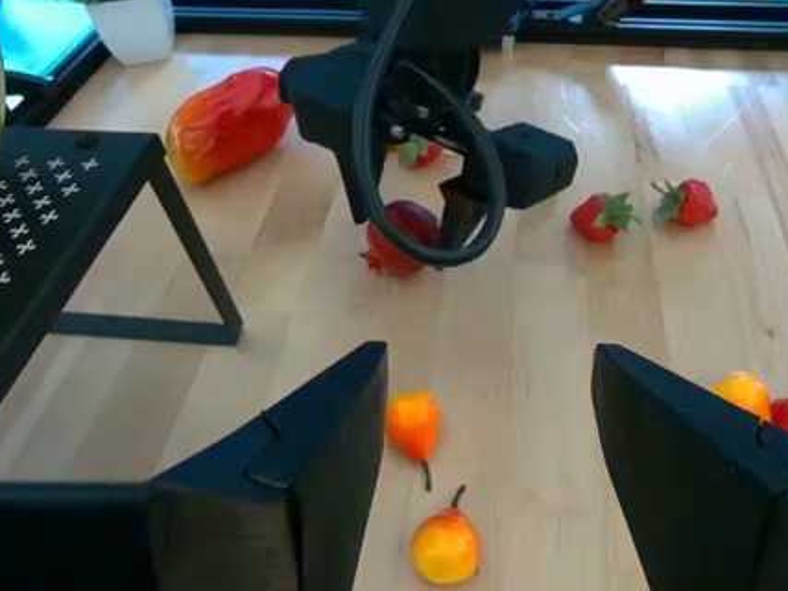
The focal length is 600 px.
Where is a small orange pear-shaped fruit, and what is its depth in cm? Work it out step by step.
Pixel: (447, 542)
Opposite edges: (413, 549), (474, 530)
Size in the image = sqrt((474 - 413)^2 + (549 - 530)^2) = 64 px
Actual size ≈ 2.9 cm
Depth = focal length * actual size / size in the image = 600 * 2.9 / 64 = 27.2 cm
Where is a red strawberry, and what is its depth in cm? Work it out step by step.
Pixel: (689, 209)
Opposite edges: (659, 205), (712, 201)
Size in the image = sqrt((712 - 659)^2 + (205 - 201)^2) = 53 px
Actual size ≈ 3.5 cm
Depth = focal length * actual size / size in the image = 600 * 3.5 / 53 = 39.6 cm
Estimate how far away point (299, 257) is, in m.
0.422
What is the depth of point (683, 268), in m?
0.404
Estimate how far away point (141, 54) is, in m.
0.604
